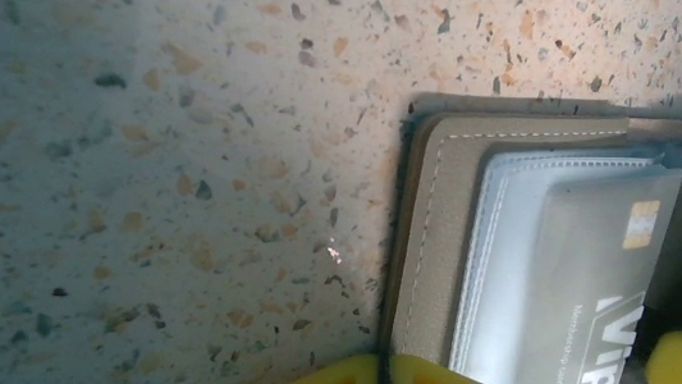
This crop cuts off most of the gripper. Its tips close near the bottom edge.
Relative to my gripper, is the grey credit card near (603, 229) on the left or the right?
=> Right, no doubt.
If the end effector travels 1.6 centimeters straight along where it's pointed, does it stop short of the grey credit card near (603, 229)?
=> Yep
